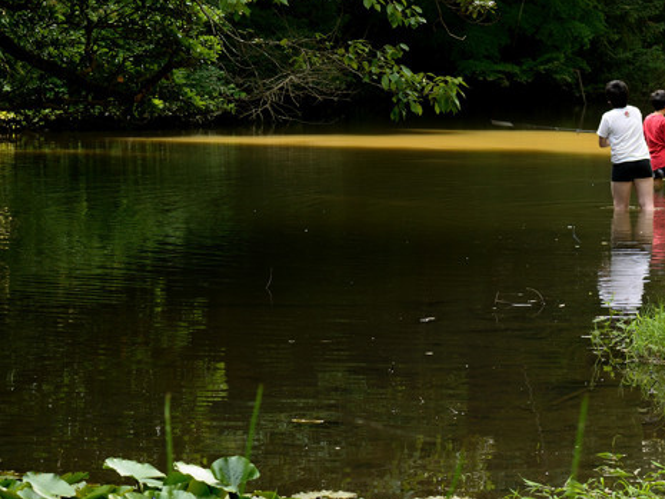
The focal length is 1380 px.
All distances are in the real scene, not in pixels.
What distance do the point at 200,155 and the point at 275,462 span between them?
2160 centimetres

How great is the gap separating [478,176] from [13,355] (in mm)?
14278

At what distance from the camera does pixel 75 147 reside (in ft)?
99.9

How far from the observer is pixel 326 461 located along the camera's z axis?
7.06m

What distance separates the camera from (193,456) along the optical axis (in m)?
7.17

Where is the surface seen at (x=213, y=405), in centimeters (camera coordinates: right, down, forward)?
(-72, 94, 829)

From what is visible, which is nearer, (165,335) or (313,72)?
(165,335)

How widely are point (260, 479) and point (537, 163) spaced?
19304 millimetres

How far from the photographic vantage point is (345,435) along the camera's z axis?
24.8 ft

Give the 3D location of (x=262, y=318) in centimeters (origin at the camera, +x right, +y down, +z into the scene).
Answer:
(-56, 55, 1106)

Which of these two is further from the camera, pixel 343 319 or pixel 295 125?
pixel 295 125

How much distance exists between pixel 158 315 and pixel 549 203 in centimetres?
902

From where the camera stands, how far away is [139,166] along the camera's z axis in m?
25.2

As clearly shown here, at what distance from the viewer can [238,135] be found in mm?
34790

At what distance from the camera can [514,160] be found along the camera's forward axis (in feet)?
85.5

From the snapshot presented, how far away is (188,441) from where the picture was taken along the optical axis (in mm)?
7501

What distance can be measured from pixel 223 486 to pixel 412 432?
231 cm

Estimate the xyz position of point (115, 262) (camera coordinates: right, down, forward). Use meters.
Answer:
(-2.24, 0.13, 14.07)

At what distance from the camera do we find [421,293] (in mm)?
12117

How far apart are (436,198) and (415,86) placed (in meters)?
7.71

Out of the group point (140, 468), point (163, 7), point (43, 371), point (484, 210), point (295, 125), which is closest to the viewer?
point (140, 468)

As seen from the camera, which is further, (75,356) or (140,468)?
(75,356)

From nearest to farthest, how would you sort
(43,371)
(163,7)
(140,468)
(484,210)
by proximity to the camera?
(140,468) < (43,371) < (163,7) < (484,210)
